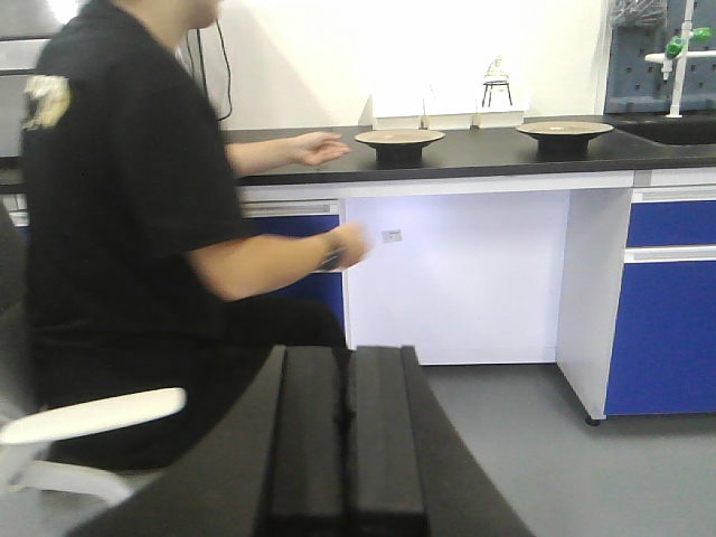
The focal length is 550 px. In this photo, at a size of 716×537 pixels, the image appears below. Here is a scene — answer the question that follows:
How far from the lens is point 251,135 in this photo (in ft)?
5.955

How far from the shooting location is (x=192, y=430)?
82.3cm

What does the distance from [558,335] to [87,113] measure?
1530mm

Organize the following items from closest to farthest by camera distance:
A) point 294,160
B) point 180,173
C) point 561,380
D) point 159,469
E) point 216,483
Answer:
point 216,483, point 180,173, point 159,469, point 294,160, point 561,380

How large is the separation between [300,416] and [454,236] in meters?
1.620

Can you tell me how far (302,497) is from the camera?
78 millimetres

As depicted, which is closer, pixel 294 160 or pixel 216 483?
pixel 216 483

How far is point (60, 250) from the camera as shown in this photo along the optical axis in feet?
2.363

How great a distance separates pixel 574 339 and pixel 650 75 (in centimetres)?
91.6

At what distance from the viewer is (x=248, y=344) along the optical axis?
1.019m

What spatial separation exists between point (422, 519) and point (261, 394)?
39 millimetres

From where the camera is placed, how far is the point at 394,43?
184.9cm

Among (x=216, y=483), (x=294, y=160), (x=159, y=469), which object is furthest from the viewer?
(x=294, y=160)

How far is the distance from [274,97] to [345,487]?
1937 mm

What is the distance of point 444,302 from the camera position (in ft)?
5.737

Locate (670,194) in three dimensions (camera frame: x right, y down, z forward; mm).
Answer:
(736, -114, 1252)

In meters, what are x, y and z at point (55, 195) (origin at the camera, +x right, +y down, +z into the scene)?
(-0.357, -0.061, 0.693)

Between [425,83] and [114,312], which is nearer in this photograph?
[114,312]

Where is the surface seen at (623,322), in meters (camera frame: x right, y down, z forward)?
(0.687, 0.191, 1.365)

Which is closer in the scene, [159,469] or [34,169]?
[34,169]

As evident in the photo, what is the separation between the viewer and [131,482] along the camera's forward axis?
788mm

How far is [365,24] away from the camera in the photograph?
1831 millimetres

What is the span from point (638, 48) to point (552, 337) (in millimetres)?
972
